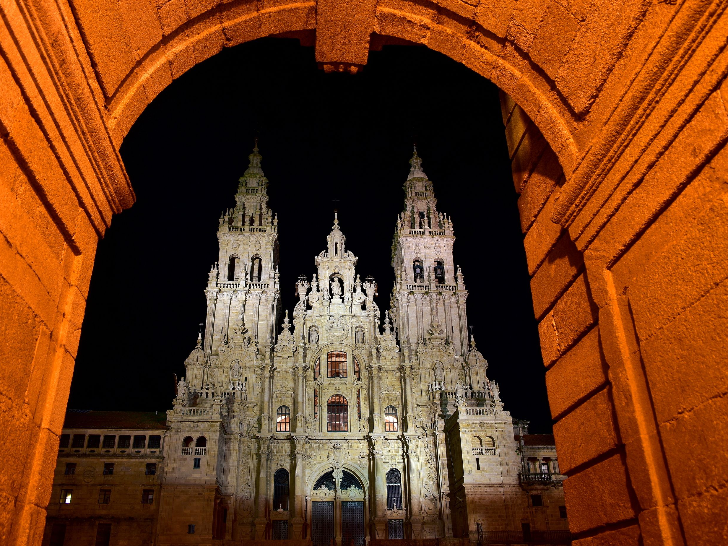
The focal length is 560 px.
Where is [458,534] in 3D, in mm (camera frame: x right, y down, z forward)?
(4924, 13581, 29207)

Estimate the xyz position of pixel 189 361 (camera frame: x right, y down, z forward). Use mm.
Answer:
(-10948, 5532, 34602)

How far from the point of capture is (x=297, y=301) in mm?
53399

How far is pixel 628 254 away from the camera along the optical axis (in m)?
4.17

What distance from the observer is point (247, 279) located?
127 ft

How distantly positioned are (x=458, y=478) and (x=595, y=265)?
27.8m

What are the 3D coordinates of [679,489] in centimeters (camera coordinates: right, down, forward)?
(196, 134, 354)

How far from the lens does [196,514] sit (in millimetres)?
27346

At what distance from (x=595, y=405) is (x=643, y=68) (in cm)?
256

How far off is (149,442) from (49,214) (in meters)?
30.2

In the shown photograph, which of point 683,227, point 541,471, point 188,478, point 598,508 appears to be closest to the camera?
point 683,227

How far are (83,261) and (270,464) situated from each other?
30176 millimetres

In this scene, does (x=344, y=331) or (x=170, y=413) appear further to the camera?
(x=344, y=331)

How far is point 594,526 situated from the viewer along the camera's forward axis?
452cm

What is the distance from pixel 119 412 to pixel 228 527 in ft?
38.6

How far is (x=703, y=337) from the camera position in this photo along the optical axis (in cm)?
334

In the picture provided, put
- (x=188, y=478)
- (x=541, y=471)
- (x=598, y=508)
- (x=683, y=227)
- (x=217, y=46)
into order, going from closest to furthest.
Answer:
(x=683, y=227) < (x=598, y=508) < (x=217, y=46) < (x=188, y=478) < (x=541, y=471)

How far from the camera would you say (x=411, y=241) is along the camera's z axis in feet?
135

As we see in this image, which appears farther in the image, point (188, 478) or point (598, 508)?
point (188, 478)

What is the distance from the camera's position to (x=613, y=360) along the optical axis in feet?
13.8

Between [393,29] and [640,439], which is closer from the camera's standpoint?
[640,439]

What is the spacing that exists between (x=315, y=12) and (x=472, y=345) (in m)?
33.0

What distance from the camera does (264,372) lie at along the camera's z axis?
3471 centimetres
